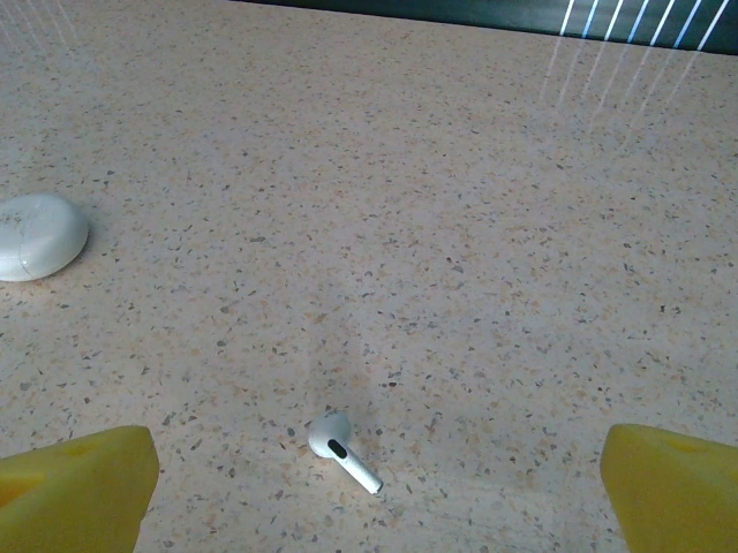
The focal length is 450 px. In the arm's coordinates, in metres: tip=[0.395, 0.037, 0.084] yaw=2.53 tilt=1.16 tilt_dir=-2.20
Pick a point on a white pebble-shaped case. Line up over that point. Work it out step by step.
White pebble-shaped case: pixel (35, 236)
Spot straight below the gripper: (370, 528)
Error right in the image ≈ -0.153 m
Error up in the image ≈ 0.114 m
Image right, in the arm's axes = (cos(yaw), sin(yaw)) = (cos(2.53), sin(2.53)) = (-0.819, 0.574)
Image up, in the arm's axes = (-sin(yaw), cos(yaw)) = (-0.574, -0.819)
Move = error right × image right + error up × image up = -0.153 × (-0.819, 0.574) + 0.114 × (-0.574, -0.819) = (0.060, -0.181) m
New position = tip + move = (0.395, 0.037) + (0.060, -0.181) = (0.455, -0.144) m
Distance to move = √(0.060² + (-0.181)²) = 0.191 m
Lined up to begin with (within 0.02 m)? 0.191 ≥ 0.02, so no
